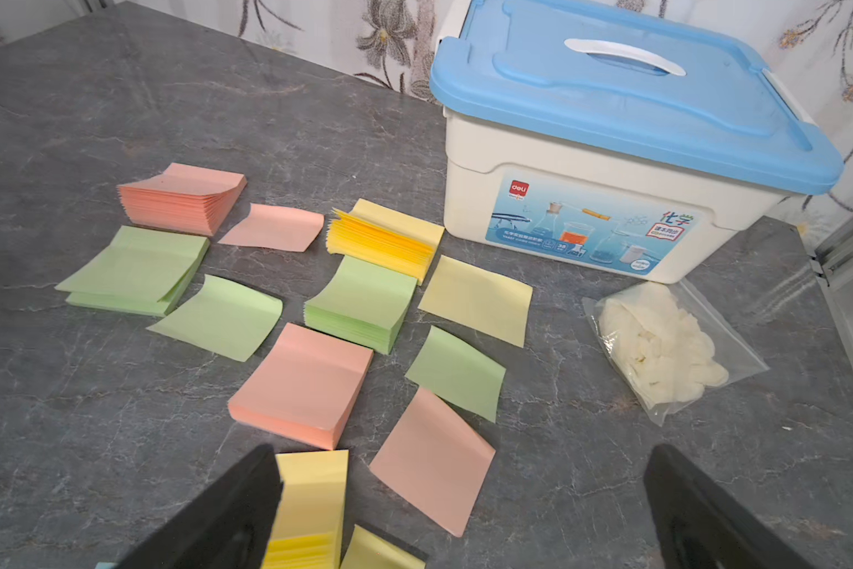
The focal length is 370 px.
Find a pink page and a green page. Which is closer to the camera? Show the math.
Pink page: pixel (431, 462), depth: about 28.6 cm
Green page: pixel (449, 369), depth: about 33.2 cm
Comparison: 28.6 < 33.2
Closer: pink page
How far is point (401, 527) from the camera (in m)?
0.264
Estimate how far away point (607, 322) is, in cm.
36.8
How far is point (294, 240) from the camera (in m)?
0.398
